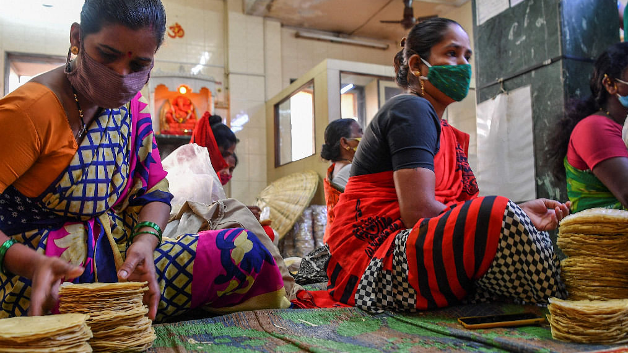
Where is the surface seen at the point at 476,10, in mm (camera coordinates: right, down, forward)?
(1165, -1185, 3658)

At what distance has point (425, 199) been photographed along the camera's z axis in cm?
182

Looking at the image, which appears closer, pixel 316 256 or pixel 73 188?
pixel 73 188

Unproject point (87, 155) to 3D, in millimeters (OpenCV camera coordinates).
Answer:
(-653, -59, 1479)

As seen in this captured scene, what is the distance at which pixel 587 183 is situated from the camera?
246cm

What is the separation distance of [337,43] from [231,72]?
2.15 meters

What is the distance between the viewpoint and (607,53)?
2576mm

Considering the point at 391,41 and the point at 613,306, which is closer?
the point at 613,306

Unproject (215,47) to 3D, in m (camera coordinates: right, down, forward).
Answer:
(-1.53, -2.00, 7.96)

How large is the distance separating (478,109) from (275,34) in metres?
5.34

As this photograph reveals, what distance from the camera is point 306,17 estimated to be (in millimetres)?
8230

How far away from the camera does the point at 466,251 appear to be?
1.68 meters

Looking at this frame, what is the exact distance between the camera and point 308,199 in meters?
5.48

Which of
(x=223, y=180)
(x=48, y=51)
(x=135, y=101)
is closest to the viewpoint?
(x=135, y=101)

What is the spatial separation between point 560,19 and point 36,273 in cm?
291

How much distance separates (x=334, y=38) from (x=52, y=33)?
435 centimetres

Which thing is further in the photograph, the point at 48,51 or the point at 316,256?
the point at 48,51

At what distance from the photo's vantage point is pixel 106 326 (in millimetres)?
1233

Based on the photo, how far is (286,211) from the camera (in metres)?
5.57

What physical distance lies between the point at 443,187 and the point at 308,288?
0.98 meters

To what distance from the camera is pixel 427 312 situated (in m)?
1.79

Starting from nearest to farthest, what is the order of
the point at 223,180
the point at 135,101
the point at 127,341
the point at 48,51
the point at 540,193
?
the point at 127,341 < the point at 135,101 < the point at 540,193 < the point at 223,180 < the point at 48,51

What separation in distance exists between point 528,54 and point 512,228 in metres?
1.92
